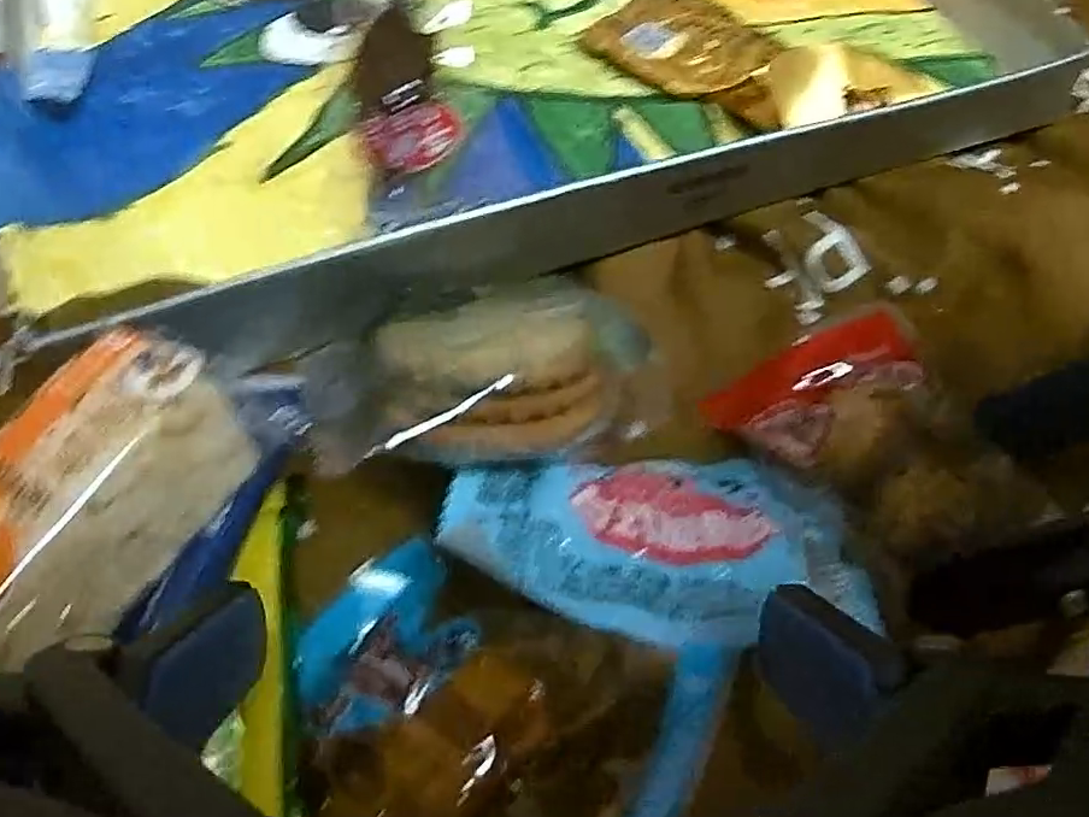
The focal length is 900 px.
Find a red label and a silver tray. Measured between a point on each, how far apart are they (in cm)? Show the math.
Red label: pixel (651, 513), depth ≈ 18.3 cm
Silver tray: pixel (255, 318), depth ≈ 19.2 cm
Gap across the image ≈ 9.5 cm
Depth gap = 19.2 - 18.3 = 0.9 cm
Total distance = √(gap across the image² + depth gap²) = √(9.5² + 0.9²) = 9.5 cm
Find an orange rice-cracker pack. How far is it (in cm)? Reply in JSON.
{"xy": [129, 448], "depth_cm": 14.3}
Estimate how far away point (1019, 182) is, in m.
0.25
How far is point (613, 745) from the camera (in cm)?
14.8
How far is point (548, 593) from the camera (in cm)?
16.3
